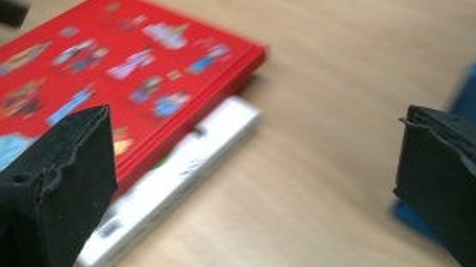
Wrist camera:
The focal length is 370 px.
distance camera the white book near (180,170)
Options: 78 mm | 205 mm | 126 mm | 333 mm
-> 205 mm
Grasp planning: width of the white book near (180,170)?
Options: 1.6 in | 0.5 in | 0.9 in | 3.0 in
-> 0.9 in
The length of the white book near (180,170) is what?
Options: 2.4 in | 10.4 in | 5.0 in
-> 5.0 in
